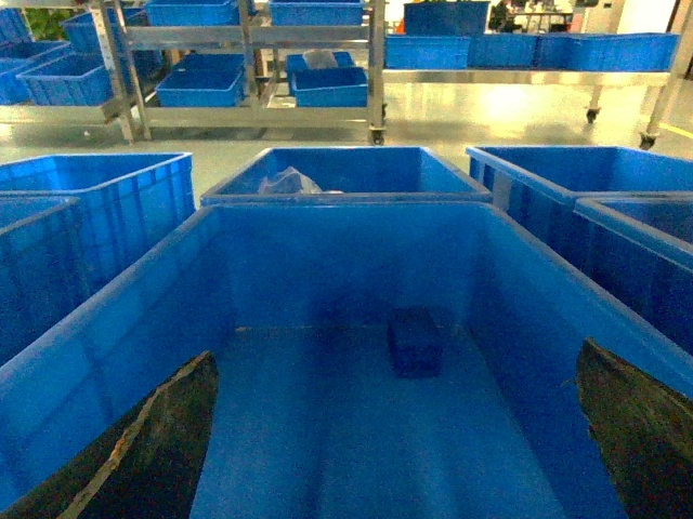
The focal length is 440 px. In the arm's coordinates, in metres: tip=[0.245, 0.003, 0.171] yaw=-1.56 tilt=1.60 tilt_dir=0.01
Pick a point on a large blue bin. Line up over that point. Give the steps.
Large blue bin: pixel (162, 282)
Spot straight below the gripper: below the picture
Gap right in the picture: about -0.159 m
Gap up in the picture: about 0.218 m
Picture right, in the arm's axes = (cos(yaw), sin(yaw)) = (cos(-1.56), sin(-1.56)) = (0.011, -1.000)
Picture up, in the arm's axes = (-sin(yaw), cos(yaw)) = (1.000, 0.011)
Move = gap right * picture right + gap up * picture up = -0.159 * (0.011, -1.000) + 0.218 * (1.000, 0.011) = (0.216, 0.161) m
Goal = tip + move = (0.245, 0.003) + (0.216, 0.161) = (0.461, 0.164) m
Length of the move = sqrt(0.216^2 + 0.161^2) = 0.269 m
Lined up before the move (within 0.02 m)? 0.269 >= 0.02, so no
